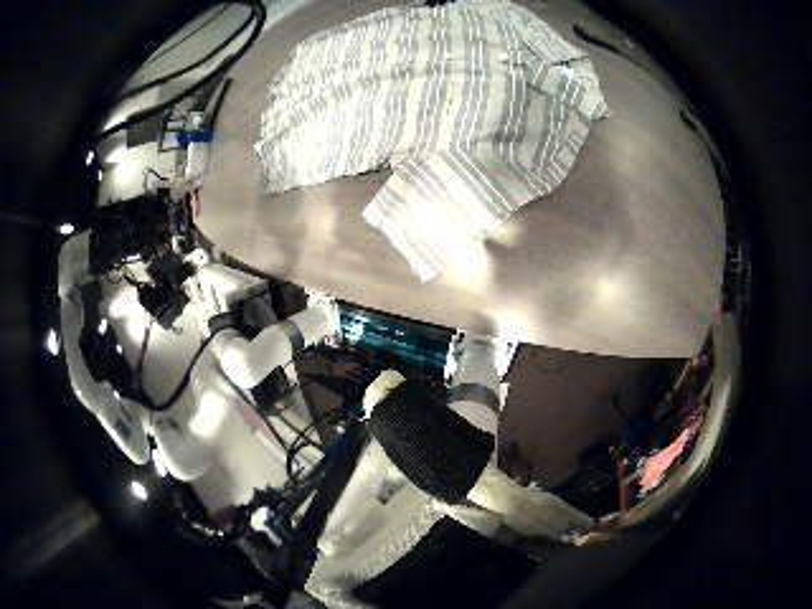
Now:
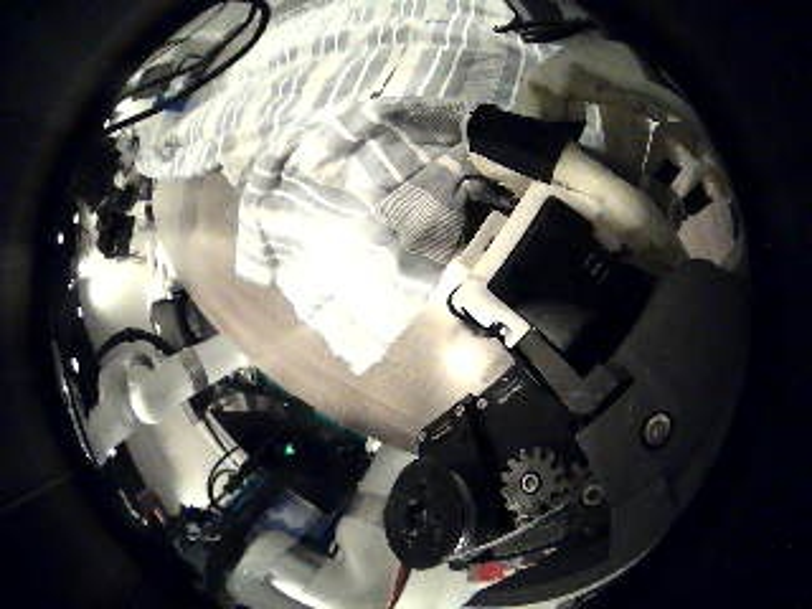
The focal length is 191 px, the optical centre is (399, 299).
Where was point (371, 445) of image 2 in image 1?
[450, 369]
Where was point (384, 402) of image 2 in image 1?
[470, 287]
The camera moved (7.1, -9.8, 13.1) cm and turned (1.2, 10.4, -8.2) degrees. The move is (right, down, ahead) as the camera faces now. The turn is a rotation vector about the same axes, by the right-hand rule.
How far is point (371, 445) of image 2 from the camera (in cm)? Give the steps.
In image 1: (450, 369)
Lens distortion: too large to triangulate
Estimated depth ≈ 31.7 cm
